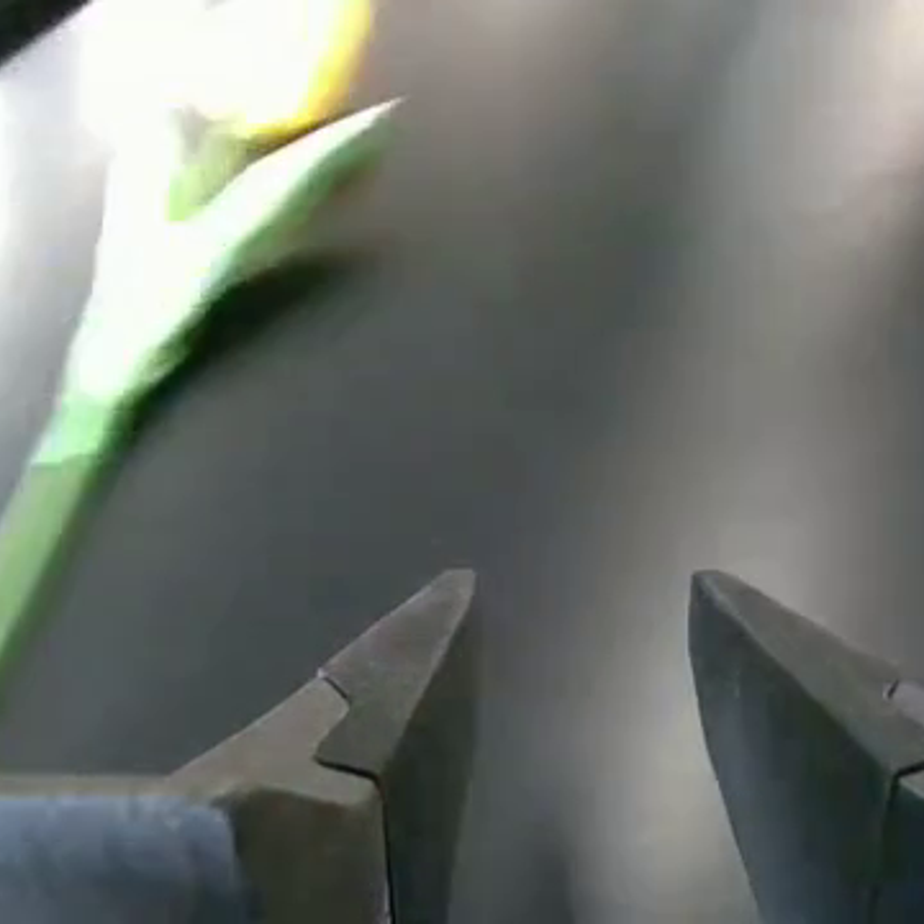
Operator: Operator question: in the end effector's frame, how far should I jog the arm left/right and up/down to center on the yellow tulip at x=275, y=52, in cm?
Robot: left 7.6 cm; up 8.5 cm
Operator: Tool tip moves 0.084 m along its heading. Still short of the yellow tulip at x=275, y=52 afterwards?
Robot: yes
